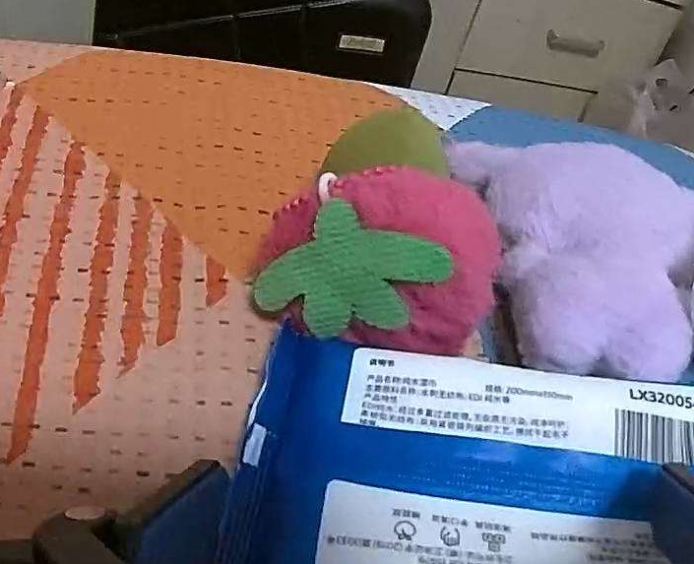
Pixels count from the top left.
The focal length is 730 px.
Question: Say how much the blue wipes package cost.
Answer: Can't tell from the photo.

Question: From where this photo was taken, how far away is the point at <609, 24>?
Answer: Approximately 104.1 cm

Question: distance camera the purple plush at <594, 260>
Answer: Approximately 20.2 cm

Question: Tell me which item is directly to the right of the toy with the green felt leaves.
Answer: A fuzzy light purple plush is to the right of it.

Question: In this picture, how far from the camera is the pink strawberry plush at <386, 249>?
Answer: Approximately 16.5 cm

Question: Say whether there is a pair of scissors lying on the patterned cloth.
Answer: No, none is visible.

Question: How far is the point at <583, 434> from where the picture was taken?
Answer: Approximately 15.1 cm

